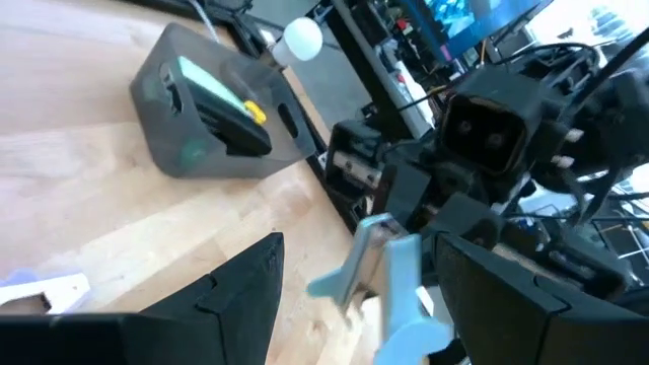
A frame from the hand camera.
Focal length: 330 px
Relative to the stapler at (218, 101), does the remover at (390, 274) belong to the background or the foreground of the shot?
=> The foreground
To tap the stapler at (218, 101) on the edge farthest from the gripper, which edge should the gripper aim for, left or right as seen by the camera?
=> Left
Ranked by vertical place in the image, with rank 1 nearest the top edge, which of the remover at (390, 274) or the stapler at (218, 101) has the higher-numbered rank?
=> The remover
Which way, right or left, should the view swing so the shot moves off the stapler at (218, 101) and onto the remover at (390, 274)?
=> Right
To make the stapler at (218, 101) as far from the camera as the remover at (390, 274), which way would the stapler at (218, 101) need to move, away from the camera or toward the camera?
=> Toward the camera
